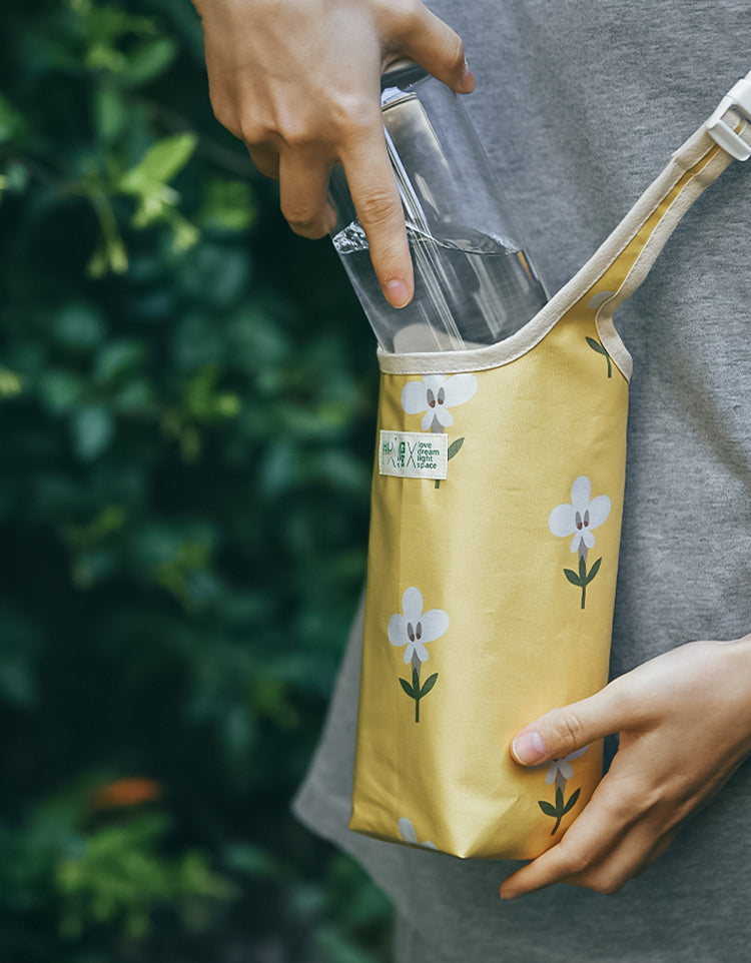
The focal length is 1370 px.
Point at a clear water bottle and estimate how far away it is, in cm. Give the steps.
Pixel: (440, 227)
Endpoints: (404, 61), (464, 347)
Size in pixels = √((464 − 404)² + (347 − 61)²) = 292 px
Real size ≈ 12.4 cm
Distance from the camera = focal length × real size / size in pixels = 1370 × 12.4 / 292 = 58.2 cm
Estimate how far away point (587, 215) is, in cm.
59.5
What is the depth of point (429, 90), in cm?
58.6
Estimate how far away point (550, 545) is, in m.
0.545
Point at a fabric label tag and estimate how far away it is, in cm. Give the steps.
Pixel: (414, 454)
Endpoints: (379, 452), (448, 457)
Size in pixels = √((448 − 379)² + (457 − 452)²) = 69 px
Real size ≈ 2.8 cm
Distance from the camera = focal length × real size / size in pixels = 1370 × 2.8 / 69 = 55.6 cm
